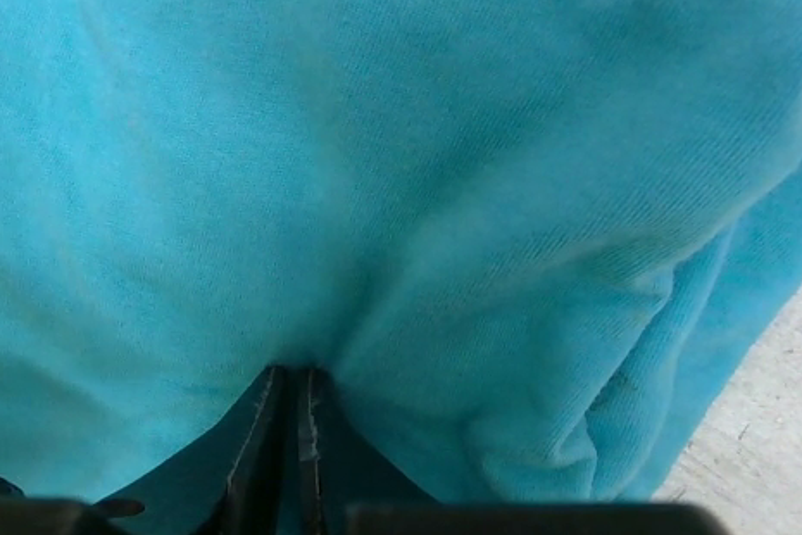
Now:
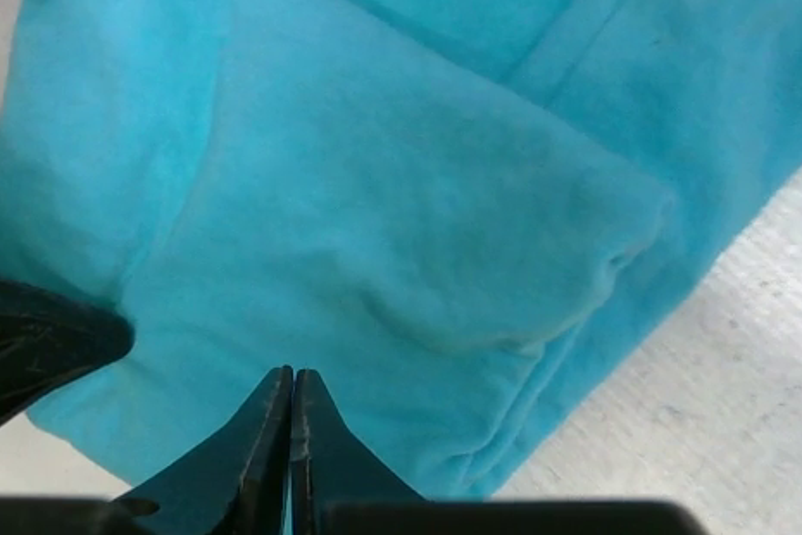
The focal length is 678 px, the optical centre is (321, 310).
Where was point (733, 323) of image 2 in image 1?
hidden
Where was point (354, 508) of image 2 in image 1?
on the gripper
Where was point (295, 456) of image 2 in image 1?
on the gripper
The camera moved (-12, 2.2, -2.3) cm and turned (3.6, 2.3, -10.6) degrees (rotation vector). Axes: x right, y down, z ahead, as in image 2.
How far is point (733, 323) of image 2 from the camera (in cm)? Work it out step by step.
Same point in image 1: hidden, so can't triangulate
Depth ≈ 17.6 cm
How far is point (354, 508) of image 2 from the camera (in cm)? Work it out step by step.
Same point in image 1: it moves with the camera, so can't triangulate
Depth ≈ 3.5 cm
